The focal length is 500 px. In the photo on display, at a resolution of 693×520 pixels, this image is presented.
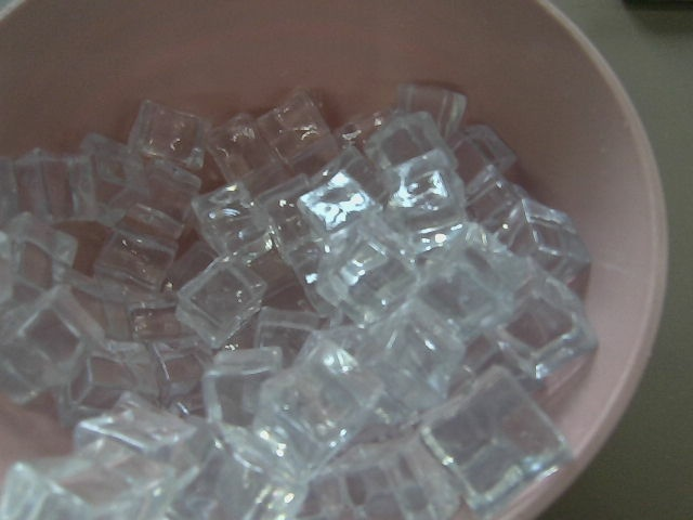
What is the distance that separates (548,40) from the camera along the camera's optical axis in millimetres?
160

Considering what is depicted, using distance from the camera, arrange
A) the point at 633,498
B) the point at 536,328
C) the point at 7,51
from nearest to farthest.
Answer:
the point at 536,328 → the point at 7,51 → the point at 633,498

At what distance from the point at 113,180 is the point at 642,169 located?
0.613 ft

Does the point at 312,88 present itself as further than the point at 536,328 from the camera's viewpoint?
Yes

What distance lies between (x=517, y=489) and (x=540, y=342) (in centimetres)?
4.2

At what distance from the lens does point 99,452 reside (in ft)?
0.372

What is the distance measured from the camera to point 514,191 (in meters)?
0.176

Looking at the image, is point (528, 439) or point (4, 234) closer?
point (528, 439)

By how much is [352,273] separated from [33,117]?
129mm

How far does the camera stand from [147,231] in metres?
0.214

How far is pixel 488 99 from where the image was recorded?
190 mm

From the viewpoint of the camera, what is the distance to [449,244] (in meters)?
0.150

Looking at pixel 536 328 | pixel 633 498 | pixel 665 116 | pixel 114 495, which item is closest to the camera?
pixel 114 495

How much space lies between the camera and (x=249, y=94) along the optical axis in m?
0.221

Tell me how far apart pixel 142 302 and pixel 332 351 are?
0.113 meters

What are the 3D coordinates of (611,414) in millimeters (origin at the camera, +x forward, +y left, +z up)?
(110, -58, -33)

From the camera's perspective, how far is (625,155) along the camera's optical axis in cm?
14.3

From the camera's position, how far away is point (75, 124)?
192 millimetres

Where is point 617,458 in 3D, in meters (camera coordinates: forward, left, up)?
(0.198, -0.107, -0.077)

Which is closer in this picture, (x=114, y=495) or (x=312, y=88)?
(x=114, y=495)

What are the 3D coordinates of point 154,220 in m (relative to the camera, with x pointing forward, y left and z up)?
(0.215, 0.082, 0.018)

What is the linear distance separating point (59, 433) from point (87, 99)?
0.121 m

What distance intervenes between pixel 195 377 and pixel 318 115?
0.401 ft
